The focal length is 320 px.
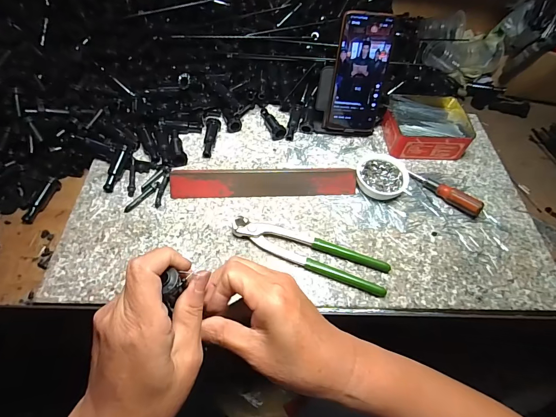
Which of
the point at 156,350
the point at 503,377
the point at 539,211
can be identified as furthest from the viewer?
the point at 503,377

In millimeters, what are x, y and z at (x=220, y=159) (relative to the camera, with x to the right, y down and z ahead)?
(-90, -77, 494)

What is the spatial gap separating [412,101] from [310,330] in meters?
0.452

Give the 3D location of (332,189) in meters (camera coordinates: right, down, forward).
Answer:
(0.079, -0.029, 0.469)

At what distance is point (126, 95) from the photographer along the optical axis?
0.528 meters

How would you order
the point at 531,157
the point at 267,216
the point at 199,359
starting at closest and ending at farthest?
the point at 199,359
the point at 267,216
the point at 531,157

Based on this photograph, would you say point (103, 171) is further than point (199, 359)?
Yes

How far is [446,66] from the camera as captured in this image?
62.7 centimetres

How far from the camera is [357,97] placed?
19.53 inches

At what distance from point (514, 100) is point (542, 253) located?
0.399 meters

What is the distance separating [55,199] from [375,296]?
0.460m

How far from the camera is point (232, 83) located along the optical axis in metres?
0.534

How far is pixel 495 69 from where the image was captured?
644 mm

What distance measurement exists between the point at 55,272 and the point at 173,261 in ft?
0.864

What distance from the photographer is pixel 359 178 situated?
0.462m

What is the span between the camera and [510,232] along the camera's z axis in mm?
456

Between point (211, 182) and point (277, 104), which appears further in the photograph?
point (277, 104)

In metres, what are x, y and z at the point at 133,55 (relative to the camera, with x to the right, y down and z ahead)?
(-0.263, -0.279, 0.569)

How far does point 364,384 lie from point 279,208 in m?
0.253

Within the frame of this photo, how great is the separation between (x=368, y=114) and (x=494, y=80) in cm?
35.4

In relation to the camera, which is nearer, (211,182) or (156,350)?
(156,350)

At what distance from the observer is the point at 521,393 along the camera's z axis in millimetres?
693

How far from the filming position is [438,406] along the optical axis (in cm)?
25.7
